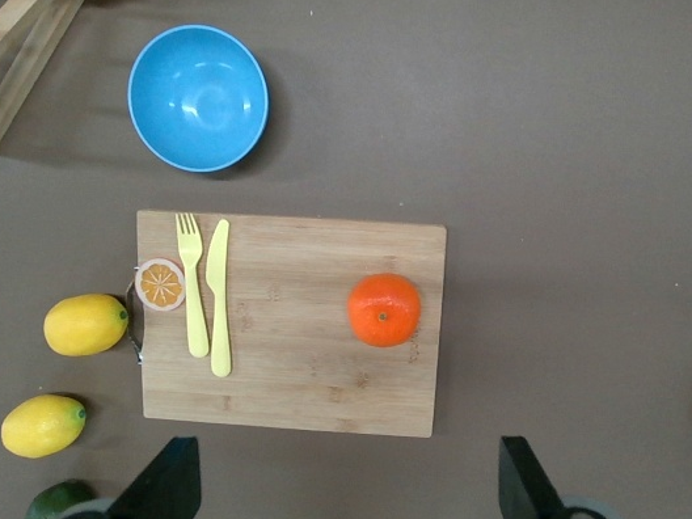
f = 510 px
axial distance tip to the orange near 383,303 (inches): 12.6
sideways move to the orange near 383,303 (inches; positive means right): 0.4
